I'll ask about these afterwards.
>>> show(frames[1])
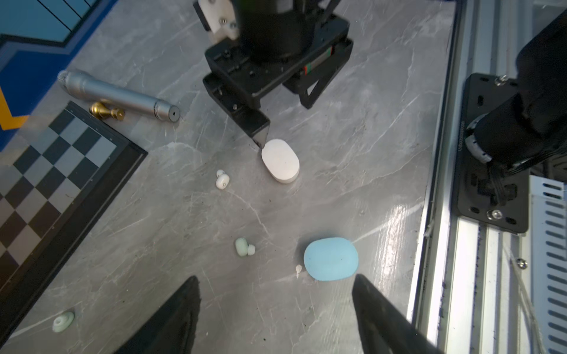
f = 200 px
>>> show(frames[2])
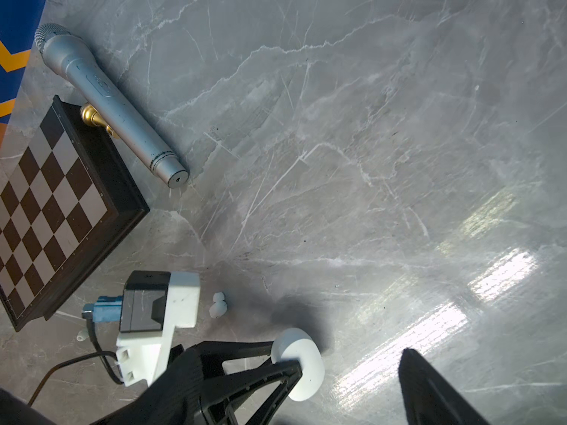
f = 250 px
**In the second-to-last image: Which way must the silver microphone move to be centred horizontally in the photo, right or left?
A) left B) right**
B)

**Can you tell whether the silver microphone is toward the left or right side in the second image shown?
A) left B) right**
A)

